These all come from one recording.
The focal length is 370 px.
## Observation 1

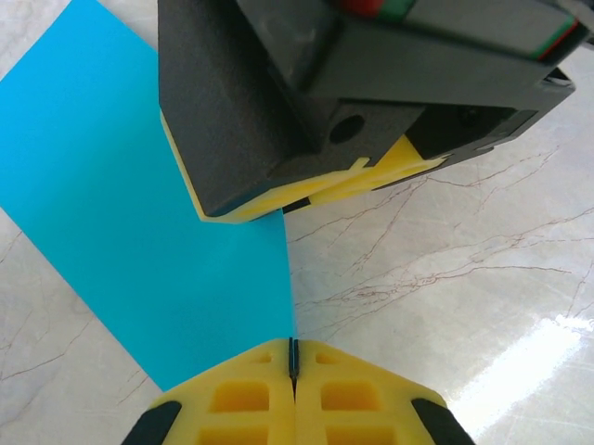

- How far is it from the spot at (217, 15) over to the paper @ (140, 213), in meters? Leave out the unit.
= 0.105
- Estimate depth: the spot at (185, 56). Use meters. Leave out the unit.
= 0.075
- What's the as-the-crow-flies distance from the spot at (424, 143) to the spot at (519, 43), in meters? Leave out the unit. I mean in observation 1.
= 0.035
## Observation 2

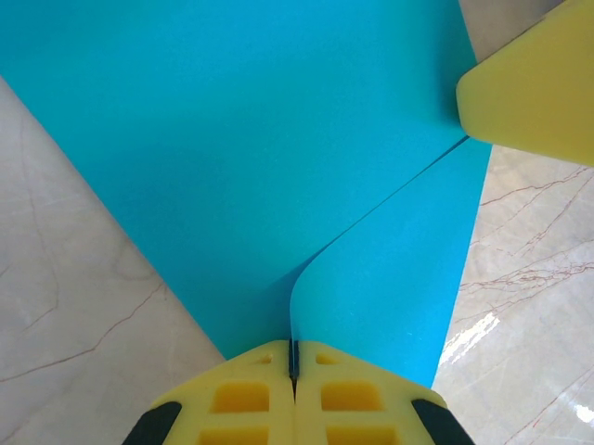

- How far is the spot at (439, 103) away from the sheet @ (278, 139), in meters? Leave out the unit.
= 0.044
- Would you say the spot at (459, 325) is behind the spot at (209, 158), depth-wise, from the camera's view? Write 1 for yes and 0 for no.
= 1
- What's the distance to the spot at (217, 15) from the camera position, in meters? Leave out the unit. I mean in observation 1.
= 0.066
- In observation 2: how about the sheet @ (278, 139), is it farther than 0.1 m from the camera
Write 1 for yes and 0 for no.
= 0
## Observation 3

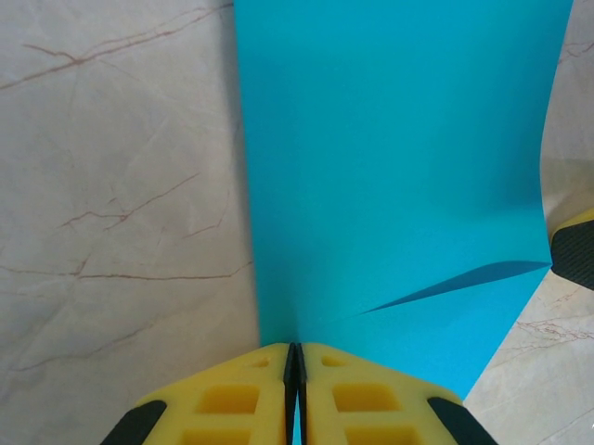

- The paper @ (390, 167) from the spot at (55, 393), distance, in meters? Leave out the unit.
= 0.090
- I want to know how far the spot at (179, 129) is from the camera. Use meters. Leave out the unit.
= 0.073
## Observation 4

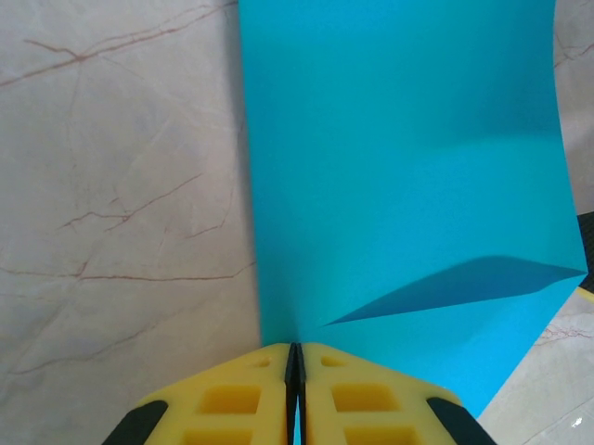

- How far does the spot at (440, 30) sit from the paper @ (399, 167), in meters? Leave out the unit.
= 0.036
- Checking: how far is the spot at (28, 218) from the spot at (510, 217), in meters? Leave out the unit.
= 0.126
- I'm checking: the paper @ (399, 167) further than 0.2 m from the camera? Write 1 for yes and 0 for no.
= 0
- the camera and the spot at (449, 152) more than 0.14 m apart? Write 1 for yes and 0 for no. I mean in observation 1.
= 0
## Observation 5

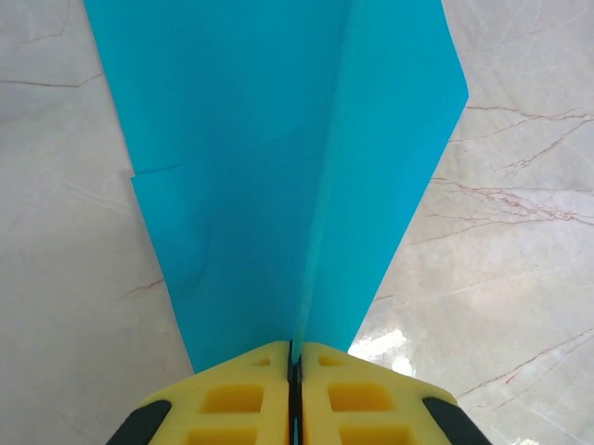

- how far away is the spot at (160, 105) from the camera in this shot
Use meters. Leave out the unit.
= 0.088
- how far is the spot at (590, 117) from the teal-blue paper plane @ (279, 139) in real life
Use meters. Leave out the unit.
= 0.111
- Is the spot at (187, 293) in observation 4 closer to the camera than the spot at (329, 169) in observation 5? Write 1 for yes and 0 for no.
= 1
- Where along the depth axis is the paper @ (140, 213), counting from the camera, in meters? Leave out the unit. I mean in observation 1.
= 0.152
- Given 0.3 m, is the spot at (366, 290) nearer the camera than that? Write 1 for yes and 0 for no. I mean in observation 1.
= 1
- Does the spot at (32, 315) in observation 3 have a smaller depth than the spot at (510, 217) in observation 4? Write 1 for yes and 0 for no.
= 1
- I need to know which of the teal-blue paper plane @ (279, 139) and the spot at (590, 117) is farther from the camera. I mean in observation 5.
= spot at (590, 117)
